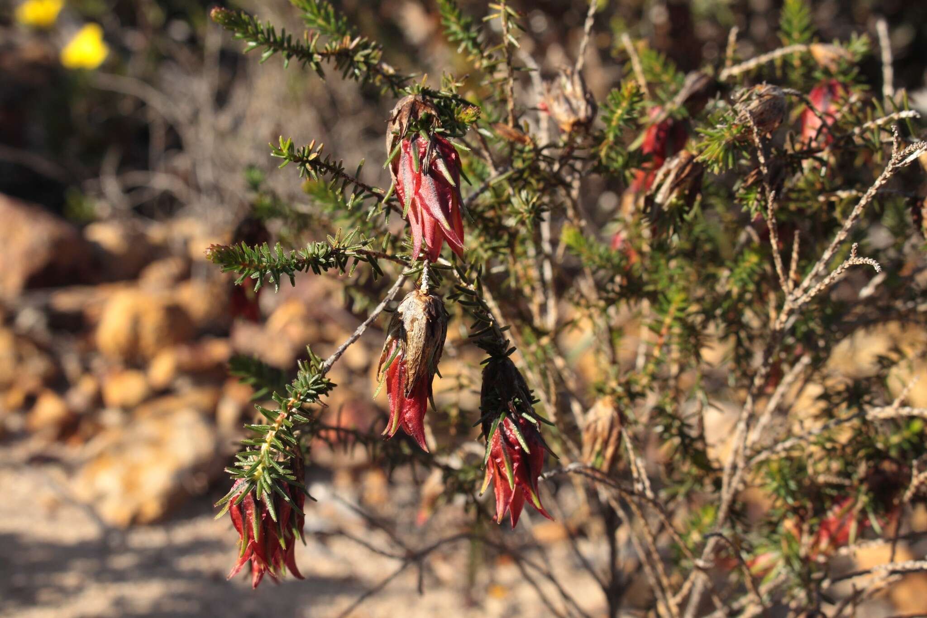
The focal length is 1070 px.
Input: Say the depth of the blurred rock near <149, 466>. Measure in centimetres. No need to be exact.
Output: 52 centimetres.
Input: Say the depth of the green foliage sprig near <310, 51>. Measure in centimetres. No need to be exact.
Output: 22 centimetres.
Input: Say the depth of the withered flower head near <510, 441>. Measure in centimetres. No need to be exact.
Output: 19 centimetres.
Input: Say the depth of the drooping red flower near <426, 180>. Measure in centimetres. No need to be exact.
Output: 19 centimetres.
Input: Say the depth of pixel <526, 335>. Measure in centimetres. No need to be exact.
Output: 27 centimetres.
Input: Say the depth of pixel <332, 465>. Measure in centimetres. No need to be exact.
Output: 56 centimetres.
